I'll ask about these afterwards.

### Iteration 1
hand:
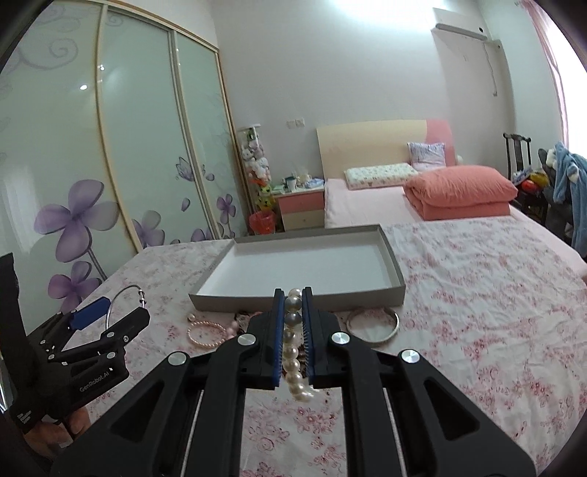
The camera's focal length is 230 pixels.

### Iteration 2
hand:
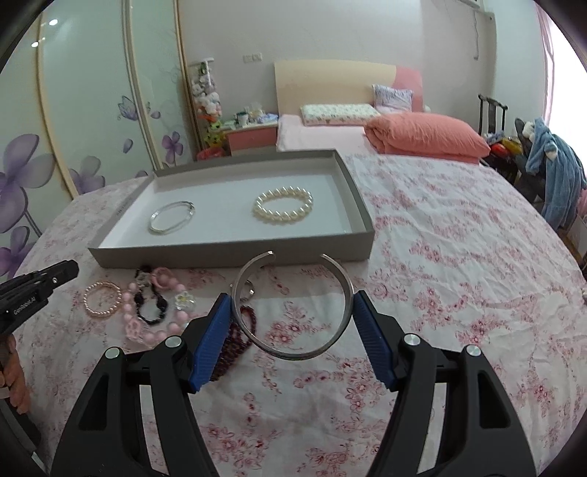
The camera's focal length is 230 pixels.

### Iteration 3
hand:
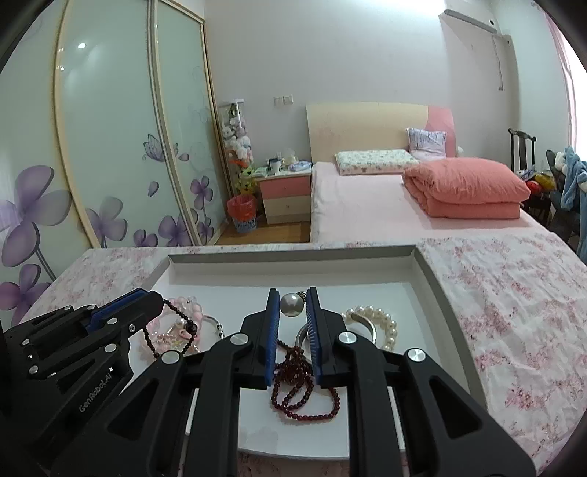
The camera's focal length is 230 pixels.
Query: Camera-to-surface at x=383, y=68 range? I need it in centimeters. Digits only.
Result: 153.2
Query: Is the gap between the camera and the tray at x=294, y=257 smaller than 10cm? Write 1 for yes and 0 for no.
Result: 0
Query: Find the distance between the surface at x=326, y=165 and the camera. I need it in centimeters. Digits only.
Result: 190.1
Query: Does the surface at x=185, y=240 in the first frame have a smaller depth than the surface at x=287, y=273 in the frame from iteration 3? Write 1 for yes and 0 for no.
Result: 0
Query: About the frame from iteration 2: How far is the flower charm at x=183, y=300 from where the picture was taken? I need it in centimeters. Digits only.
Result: 17.0
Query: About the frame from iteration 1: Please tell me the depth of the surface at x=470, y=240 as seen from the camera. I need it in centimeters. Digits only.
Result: 36.2
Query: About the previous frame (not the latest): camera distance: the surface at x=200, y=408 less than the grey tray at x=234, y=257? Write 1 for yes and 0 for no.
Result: 1
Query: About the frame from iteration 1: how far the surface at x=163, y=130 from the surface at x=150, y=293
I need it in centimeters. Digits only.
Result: 130.2
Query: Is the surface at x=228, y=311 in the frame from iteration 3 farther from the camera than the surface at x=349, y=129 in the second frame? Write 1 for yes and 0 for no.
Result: 0
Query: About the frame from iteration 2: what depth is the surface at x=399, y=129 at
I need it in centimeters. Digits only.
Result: 95.8
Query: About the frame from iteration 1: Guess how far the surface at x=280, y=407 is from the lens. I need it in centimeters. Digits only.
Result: 18.0
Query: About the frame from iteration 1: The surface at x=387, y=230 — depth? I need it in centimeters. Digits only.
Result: 47.4
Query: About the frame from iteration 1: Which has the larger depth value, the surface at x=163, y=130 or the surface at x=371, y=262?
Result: surface at x=163, y=130
